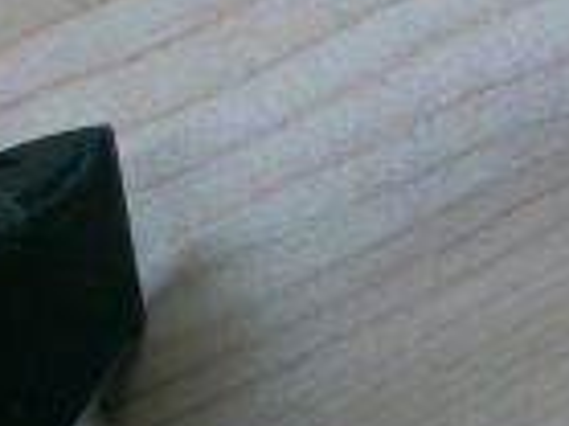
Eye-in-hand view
In camera coordinates, pixel (x=268, y=276) has a depth of 3.9 in.
The segment joining pixel (x=96, y=165) and pixel (x=304, y=374) has a length of 1.2 in.
Comparing pixel (x=505, y=67) and pixel (x=71, y=235), the smaller distance from the camera belongs to pixel (x=71, y=235).
The real-world distance between pixel (x=71, y=235) and pixel (x=67, y=10) is approximately 1.8 in.
From the lens, pixel (x=67, y=10) is about 4.6 in away.
The camera is separated from pixel (x=304, y=374) by 3.7 in.
